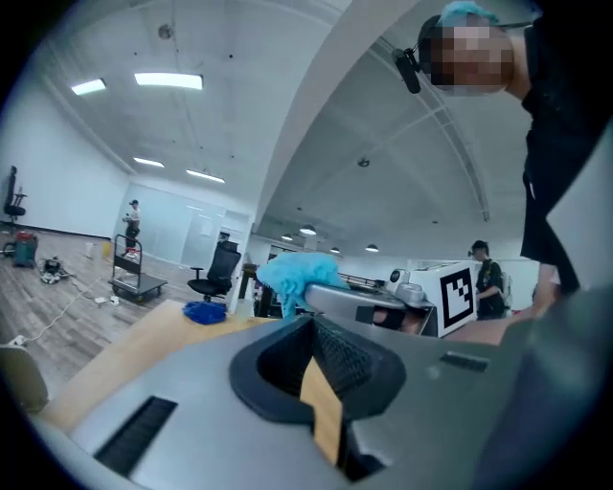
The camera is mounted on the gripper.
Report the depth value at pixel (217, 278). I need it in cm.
201
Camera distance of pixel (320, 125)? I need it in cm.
229
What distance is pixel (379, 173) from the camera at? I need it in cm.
313
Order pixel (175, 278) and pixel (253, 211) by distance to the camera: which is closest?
pixel (175, 278)
